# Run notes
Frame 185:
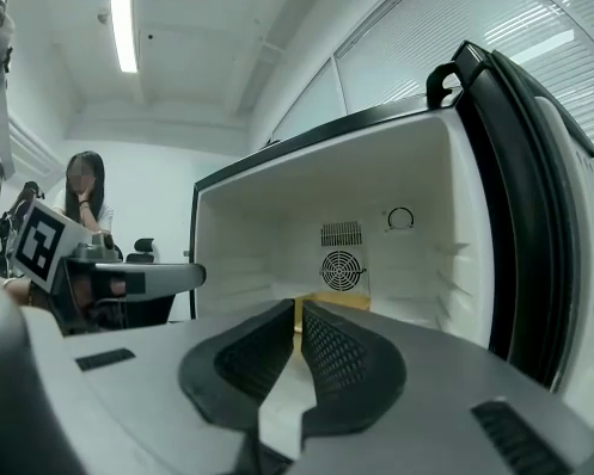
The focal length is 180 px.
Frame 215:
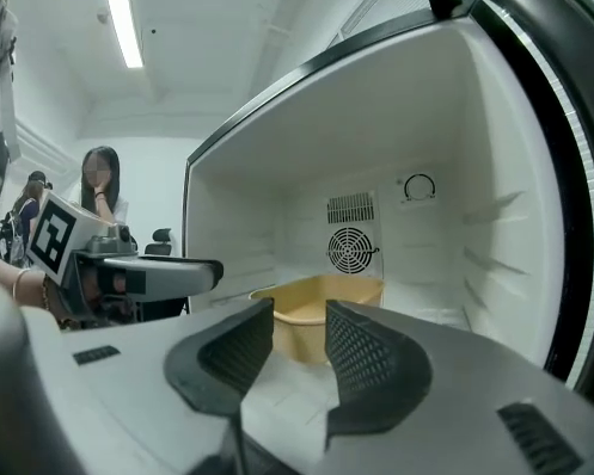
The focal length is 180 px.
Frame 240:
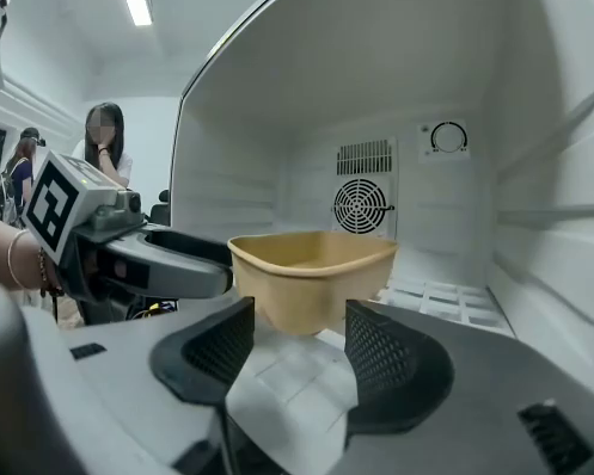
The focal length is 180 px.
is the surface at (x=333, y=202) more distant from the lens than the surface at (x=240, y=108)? Yes.
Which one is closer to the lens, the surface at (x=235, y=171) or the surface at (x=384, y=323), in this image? The surface at (x=384, y=323).
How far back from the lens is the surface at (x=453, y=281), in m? About 0.18 m.
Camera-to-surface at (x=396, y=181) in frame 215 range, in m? About 0.26 m.
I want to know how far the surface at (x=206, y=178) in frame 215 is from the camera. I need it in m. About 0.28 m.
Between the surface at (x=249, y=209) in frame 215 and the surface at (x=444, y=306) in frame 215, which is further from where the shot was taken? The surface at (x=249, y=209) in frame 215.
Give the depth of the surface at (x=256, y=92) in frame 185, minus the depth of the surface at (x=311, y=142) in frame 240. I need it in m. 1.81 m.
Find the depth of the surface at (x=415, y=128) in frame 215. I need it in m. About 0.15 m.
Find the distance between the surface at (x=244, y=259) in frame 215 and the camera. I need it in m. About 0.35 m.
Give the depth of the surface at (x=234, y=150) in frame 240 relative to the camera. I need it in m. About 0.27 m.
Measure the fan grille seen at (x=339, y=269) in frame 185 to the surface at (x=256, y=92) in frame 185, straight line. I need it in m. About 2.87 m.
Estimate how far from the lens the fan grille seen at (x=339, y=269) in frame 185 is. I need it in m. About 0.35 m.
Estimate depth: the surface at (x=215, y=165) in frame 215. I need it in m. About 0.25 m.
